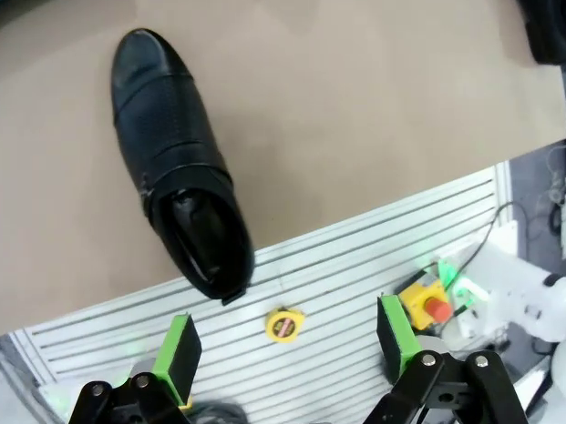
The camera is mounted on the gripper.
**Question:** What depth would a depth sensor at the camera report for the red stop button seen at (428, 305)?
(a) 0.984 m (b) 0.523 m (c) 1.850 m (d) 0.278 m
**Answer:** (b)

**Question:** What depth would a depth sensor at the camera report for the surface at (318, 320)?
(a) 1.166 m (b) 0.272 m (c) 0.563 m (d) 0.131 m
**Answer:** (c)

**Question:** What depth would a depth sensor at the camera report for the yellow tape measure seen at (282, 324)?
(a) 0.527 m (b) 0.370 m
**Answer:** (a)

**Question:** What depth would a depth sensor at the camera report for the surface at (219, 315)?
(a) 0.519 m (b) 2.425 m (c) 1.451 m (d) 0.868 m
**Answer:** (a)

**Question:** What depth would a depth sensor at the camera report for the surface at (114, 357)?
(a) 0.822 m (b) 1.375 m (c) 0.491 m (d) 2.301 m
**Answer:** (c)

